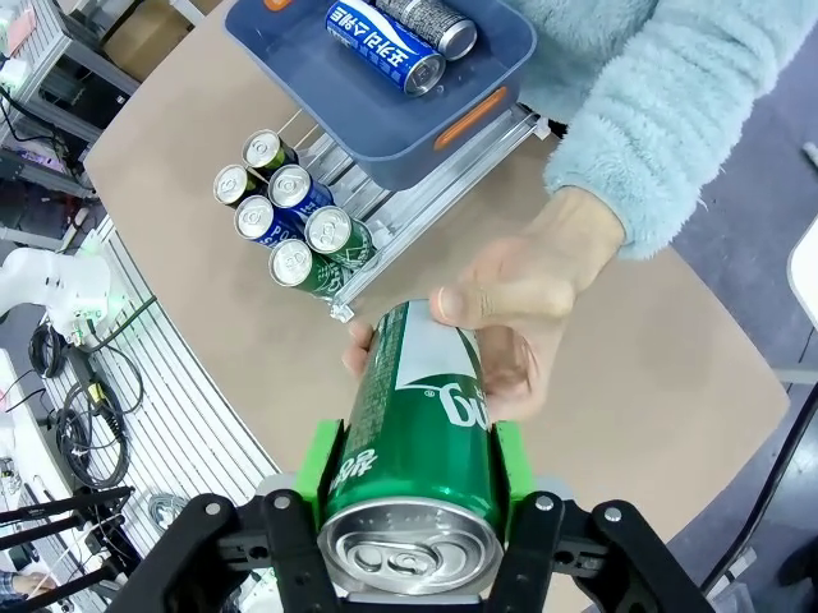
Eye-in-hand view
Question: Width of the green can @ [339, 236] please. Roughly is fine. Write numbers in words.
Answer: two inches

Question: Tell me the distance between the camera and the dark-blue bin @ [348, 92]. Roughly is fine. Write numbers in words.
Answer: seventeen inches

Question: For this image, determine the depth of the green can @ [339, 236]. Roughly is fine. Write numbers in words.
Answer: nineteen inches

